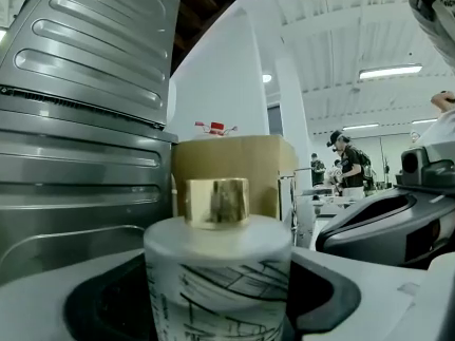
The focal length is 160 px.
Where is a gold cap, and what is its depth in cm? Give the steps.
Pixel: (216, 204)
Endpoints: (216, 178), (216, 228)
Size in the image = 228 − 178 = 50 px
Physical size ≈ 2.6 cm
Distance from the camera = focal length × physical size / size in the image = 160 × 2.6 / 50 = 8.3 cm
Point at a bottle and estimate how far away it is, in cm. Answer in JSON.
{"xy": [243, 303], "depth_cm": 7.2}
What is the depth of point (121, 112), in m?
0.34
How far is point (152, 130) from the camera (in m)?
0.41
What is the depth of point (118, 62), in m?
0.32
